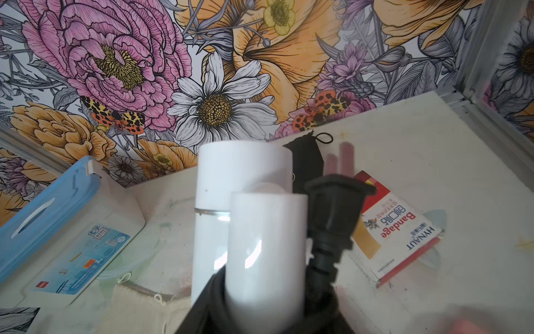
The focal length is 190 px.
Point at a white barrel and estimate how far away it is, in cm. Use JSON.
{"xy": [266, 265], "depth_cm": 6.7}
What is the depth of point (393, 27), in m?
0.371
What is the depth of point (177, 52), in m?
0.411
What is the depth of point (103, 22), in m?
0.372
